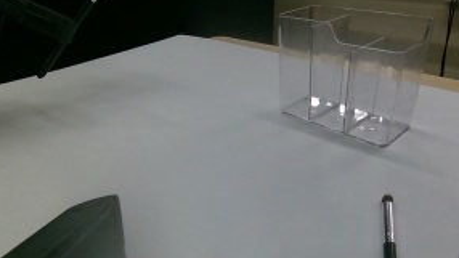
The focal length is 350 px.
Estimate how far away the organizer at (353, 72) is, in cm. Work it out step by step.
True span ≈ 13.1 cm
Opposite edges: (280, 67), (419, 83)
Apparent span = √((419 - 280)² + (83 - 67)²) = 140 px
Distance from the camera = focal length × true span / apparent span = 350 × 13.1 / 140 = 32.8 cm
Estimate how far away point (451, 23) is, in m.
1.308
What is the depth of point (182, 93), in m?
0.445
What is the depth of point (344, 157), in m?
0.307
